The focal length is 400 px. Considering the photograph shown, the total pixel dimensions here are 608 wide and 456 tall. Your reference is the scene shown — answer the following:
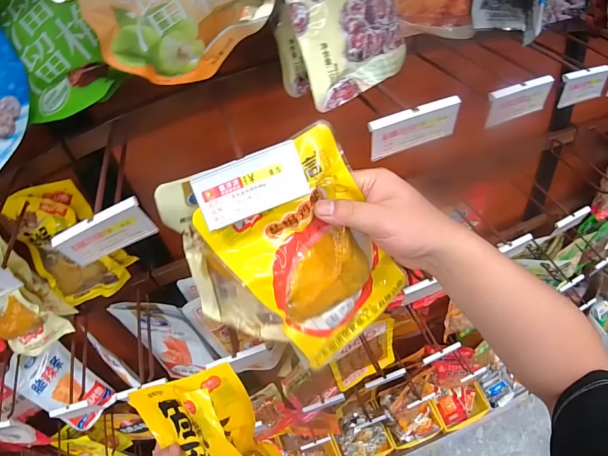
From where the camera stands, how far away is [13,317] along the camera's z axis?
1.424 feet

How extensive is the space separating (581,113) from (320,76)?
2.389 feet

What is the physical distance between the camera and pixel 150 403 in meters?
0.387

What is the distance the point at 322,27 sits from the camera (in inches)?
11.63

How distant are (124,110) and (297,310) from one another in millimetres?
312

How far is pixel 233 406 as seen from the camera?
0.356 metres

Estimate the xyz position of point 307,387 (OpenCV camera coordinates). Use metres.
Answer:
(0.008, 0.365, 0.856)

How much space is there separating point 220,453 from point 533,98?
0.448 metres

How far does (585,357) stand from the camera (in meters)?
0.287

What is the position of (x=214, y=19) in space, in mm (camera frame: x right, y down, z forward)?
(-72, -168, 280)

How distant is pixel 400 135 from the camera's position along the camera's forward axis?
12.52 inches

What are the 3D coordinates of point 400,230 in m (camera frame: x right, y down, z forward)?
(0.081, 0.002, 0.326)

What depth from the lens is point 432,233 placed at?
12.94 inches

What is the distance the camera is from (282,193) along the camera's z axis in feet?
0.975

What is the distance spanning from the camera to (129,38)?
9.93 inches
